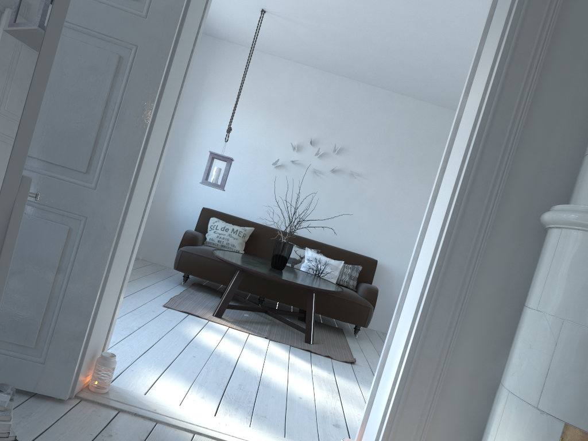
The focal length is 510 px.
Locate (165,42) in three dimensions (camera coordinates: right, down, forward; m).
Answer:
(-0.52, -0.76, 2.06)

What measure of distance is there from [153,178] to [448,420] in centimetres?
169

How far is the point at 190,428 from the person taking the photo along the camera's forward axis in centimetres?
220

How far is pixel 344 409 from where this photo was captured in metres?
3.07

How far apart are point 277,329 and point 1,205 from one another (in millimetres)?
3368

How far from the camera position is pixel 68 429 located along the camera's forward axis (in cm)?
192

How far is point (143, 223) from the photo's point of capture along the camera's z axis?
2427 millimetres

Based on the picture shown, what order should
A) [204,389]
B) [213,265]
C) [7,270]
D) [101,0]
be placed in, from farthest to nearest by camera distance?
[213,265], [204,389], [101,0], [7,270]

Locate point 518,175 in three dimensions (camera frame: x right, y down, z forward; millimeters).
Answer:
(949, -228, 2154)

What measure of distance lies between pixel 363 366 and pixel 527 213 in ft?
8.00

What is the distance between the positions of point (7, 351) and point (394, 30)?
12.5ft

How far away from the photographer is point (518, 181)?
2.16 meters

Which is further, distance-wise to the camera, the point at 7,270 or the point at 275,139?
the point at 275,139

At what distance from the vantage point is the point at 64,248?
2060 mm

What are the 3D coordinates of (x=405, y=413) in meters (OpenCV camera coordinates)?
(0.47, 0.76, 2.12)

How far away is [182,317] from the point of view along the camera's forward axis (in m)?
4.06

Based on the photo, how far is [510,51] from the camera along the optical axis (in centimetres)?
209

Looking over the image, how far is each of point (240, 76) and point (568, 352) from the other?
205 inches

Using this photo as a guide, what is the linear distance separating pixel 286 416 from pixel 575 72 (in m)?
2.12

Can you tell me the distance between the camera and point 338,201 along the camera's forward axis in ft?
20.1

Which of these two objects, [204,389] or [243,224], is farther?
[243,224]

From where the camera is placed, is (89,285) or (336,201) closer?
(89,285)

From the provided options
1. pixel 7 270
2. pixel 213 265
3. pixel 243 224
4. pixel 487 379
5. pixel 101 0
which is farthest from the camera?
pixel 243 224
